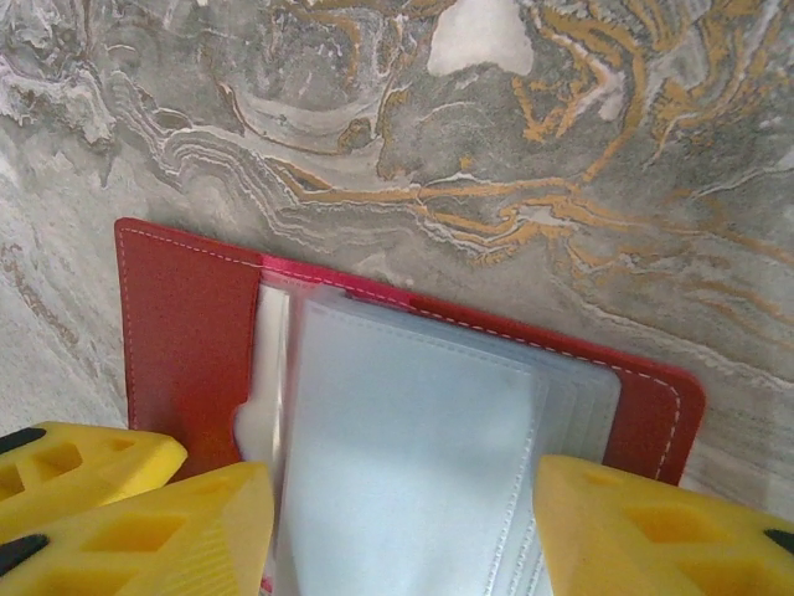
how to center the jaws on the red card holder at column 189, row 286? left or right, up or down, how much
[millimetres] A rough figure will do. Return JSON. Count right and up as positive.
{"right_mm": -62, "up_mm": 15}
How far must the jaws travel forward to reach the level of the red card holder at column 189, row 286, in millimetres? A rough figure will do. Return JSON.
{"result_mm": 59}
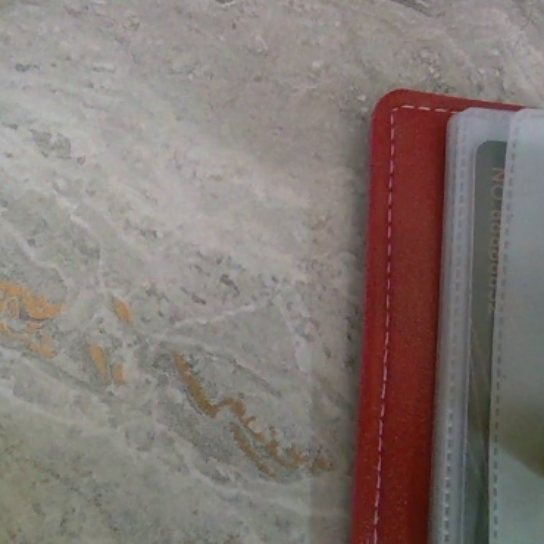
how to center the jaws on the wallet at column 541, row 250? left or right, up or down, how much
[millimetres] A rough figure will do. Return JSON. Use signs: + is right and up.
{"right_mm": 49, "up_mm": 26}
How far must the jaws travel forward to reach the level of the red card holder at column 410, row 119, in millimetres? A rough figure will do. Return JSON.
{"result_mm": 37}
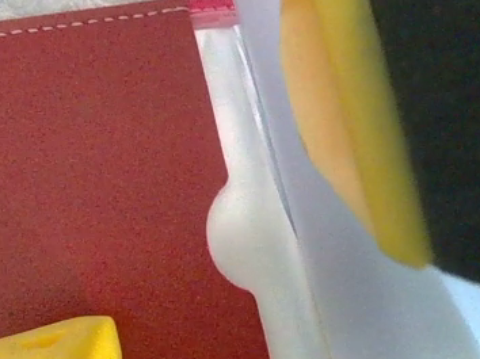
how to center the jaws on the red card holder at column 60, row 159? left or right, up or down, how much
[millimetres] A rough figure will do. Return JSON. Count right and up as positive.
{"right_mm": -48, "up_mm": 25}
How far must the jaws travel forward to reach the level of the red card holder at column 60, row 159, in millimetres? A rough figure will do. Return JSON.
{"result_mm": 23}
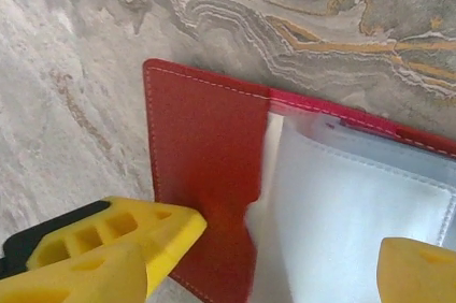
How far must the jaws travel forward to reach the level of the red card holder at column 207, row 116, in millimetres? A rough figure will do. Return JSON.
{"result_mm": 74}
